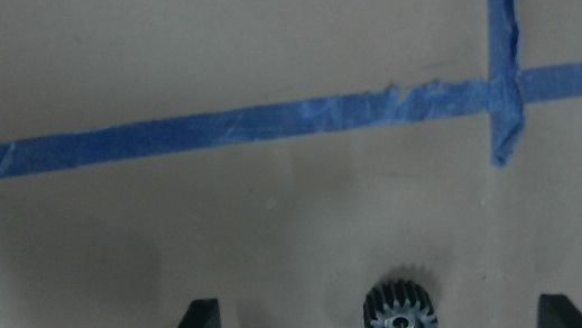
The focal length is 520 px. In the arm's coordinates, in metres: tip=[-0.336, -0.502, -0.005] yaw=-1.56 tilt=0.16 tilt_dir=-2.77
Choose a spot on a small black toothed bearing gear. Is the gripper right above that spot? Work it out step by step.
Small black toothed bearing gear: pixel (400, 318)
Going straight down, the gripper lands at: (375, 307)
Offset right in the picture ~ 0.007 m
Offset up in the picture ~ -0.002 m
Picture right, in the arm's axes = (cos(yaw), sin(yaw)) = (cos(-1.56), sin(-1.56)) = (0.011, -1.000)
Picture up, in the arm's axes = (-sin(yaw), cos(yaw)) = (1.000, 0.011)
Move = offset right * picture right + offset up * picture up = 0.007 * (0.011, -1.000) + (-0.002) * (1.000, 0.011) = (-0.002, -0.007) m
Goal = tip + move = (-0.336, -0.502) + (-0.002, -0.007) = (-0.338, -0.509) m
Length of the move = sqrt((-0.002)**2 + (-0.007)**2) = 0.007 m
Lined up (within 0.02 m)? 0.007 < 0.02, so yes
